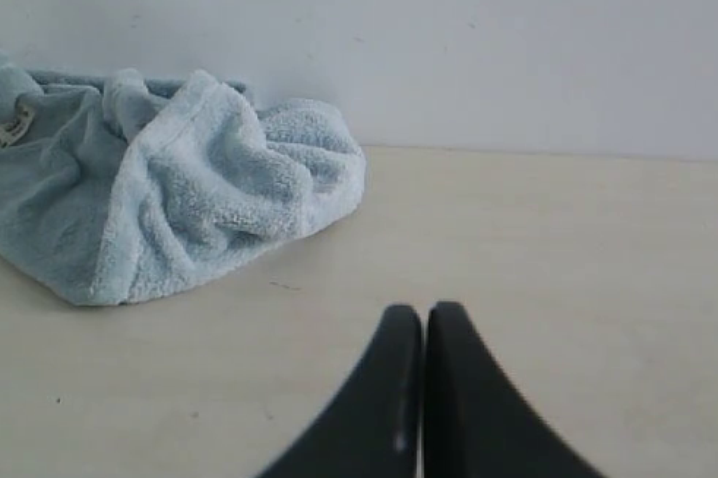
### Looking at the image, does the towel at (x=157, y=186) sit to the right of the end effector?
No

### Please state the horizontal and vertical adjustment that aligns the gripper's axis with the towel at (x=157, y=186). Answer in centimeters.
Left 17.1 cm, down 10.3 cm

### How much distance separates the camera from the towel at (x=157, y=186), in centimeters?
46.3 cm

